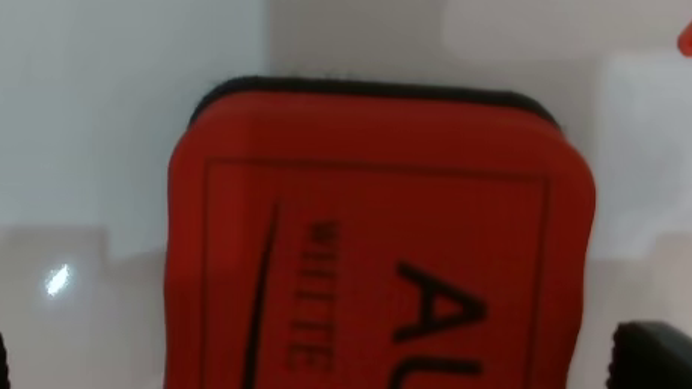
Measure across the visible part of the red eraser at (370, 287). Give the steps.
Real size ≈ 5.4 cm
Edge pixels: (166, 285), (580, 290)
Size in pixels = √((580 − 166)² + (290 − 285)²) = 414 px
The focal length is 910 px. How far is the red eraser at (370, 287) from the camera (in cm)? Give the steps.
Depth = focal length × real size ÷ size in pixels = 910 × 5.4 ÷ 414 = 11.9 cm
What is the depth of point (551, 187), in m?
0.11
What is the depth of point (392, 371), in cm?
12.2
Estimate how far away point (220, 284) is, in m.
0.12
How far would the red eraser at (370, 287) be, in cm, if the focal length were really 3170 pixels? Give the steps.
Depth = focal length × real size ÷ size in pixels = 3170 × 5.4 ÷ 414 = 41.3 cm
